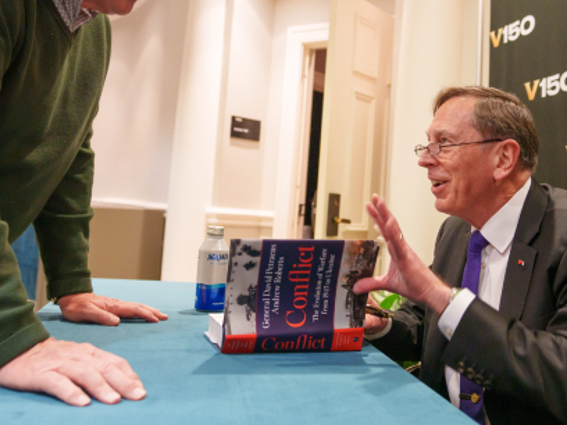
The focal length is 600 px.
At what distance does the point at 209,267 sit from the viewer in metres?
1.48

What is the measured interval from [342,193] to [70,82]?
3.22 m

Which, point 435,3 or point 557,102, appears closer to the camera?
point 557,102

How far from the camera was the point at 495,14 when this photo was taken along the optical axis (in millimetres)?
2622

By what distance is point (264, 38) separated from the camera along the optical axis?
5285mm

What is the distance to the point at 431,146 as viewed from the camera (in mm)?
1525

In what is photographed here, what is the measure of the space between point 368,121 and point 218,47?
1.45m

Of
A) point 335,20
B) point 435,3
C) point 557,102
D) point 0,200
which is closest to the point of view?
point 0,200

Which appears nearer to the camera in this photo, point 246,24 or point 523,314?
point 523,314

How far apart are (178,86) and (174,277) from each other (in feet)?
5.92

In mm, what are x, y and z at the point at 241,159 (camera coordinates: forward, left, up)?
(5193, 353, 467)

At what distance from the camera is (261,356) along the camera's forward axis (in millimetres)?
1090

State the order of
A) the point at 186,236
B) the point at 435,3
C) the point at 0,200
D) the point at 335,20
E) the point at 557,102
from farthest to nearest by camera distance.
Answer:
1. the point at 186,236
2. the point at 335,20
3. the point at 435,3
4. the point at 557,102
5. the point at 0,200

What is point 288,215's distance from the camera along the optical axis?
5204 millimetres

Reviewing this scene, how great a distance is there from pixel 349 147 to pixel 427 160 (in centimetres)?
283

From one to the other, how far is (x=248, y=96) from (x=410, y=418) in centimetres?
464

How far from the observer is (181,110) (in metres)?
5.12

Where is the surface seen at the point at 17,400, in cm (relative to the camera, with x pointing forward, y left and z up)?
(79, 32, -23)

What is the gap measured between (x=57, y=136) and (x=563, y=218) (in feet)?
3.48

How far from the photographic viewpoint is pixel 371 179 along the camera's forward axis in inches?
185

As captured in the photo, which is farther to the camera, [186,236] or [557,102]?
[186,236]

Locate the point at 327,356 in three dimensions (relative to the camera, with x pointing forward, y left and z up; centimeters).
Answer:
(111, -8, -26)

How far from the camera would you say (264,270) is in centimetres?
106
